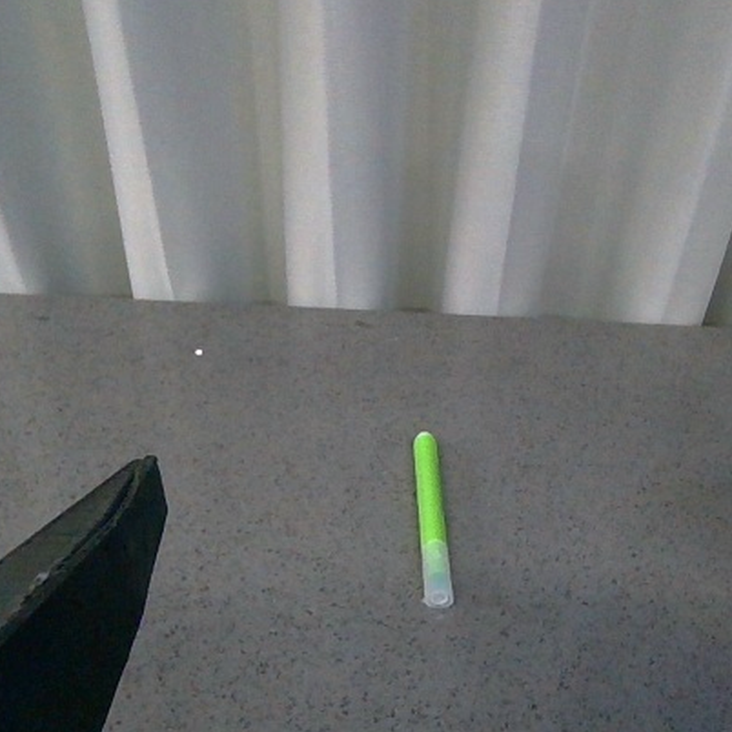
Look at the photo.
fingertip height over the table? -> To bring its tips level with the table, the hand must descend 0.263 metres.
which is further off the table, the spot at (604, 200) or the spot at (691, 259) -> Of the spot at (604, 200) and the spot at (691, 259), the spot at (604, 200) is higher.
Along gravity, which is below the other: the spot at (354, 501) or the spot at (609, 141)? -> Of the spot at (354, 501) and the spot at (609, 141), the spot at (354, 501) is lower.
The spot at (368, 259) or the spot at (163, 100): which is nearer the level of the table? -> The one that's lower is the spot at (368, 259).
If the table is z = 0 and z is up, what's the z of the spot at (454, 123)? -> The spot at (454, 123) is 0.172 metres above the table.
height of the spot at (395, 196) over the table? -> Relative to the table, the height of the spot at (395, 196) is 0.107 metres.
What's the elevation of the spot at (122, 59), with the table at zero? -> Relative to the table, the height of the spot at (122, 59) is 0.221 metres.
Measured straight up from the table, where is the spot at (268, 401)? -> Relative to the table, the height of the spot at (268, 401) is 0.000 metres.
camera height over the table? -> The camera is 0.334 metres above the table.
